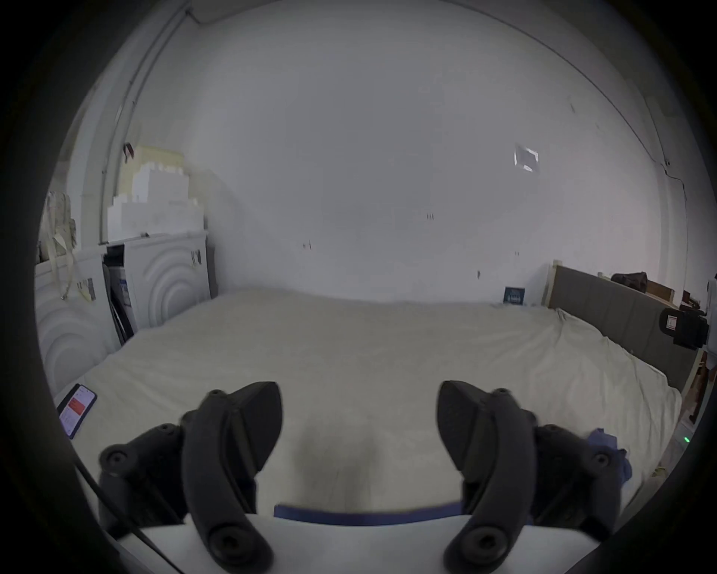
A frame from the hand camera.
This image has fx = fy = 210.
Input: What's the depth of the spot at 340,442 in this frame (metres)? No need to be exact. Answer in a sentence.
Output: In this image, the depth of the spot at 340,442 is roughly 0.31 metres.
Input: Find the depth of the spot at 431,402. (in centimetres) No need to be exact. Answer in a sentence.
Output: The spot at 431,402 lies at roughly 41 centimetres from the camera.
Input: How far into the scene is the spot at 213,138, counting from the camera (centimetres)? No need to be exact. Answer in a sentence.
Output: The estimated depth of the spot at 213,138 from the camera is 92 centimetres.
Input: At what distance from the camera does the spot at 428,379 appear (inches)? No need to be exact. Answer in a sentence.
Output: The distance from the camera to the spot at 428,379 is 19 inches.
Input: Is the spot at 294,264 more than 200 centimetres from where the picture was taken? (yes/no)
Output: No.
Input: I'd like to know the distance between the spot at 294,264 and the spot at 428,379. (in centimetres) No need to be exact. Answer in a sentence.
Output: From the spot at 294,264 to the spot at 428,379 it is 91 centimetres.
